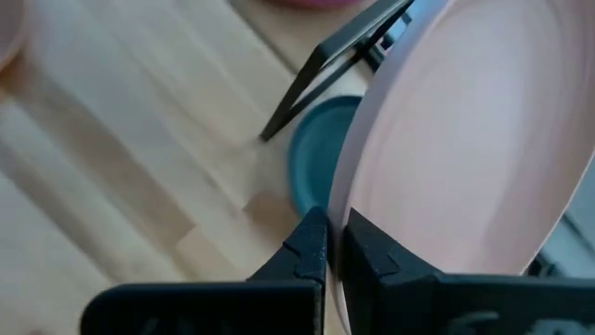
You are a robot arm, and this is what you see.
Figure out the depth difference between the spot at pixel (259, 100) and the closer spot at pixel (450, 202)
Reply in plain English.

How much farther the spot at pixel (259, 100) is than the spot at pixel (450, 202) from the camera: 219 millimeters.

Say how far the spot at pixel (42, 93) is from the point at (321, 154). Reply in plain English.

The direct distance between the spot at pixel (42, 93) and the point at (321, 154) works out to 292 millimeters.

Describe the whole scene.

A black gripper holds a pale pinkish-white plate by its edge above a light wooden surface. Behind the plate are a black rack-like frame and a round teal dish. Parts of pinkish objects show at the top and left edges, and the background is blurry.

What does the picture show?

A black gripper is holding a pale plate over a wooden surface with a black frame and a teal dish on it.

The spot at pixel (25, 38) is further than the spot at pixel (342, 269) by how much? Reply in plain English.

With the spot at pixel (342, 269) set to zero depth, the spot at pixel (25, 38) sits at 202 millimeters.

Please tell me the depth of the point at (321, 154) as seen from the camera. Reply in plain English.

From where the picture was taken, the point at (321, 154) is about 374 millimeters away.

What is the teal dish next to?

The teal dish is next to the black frame.

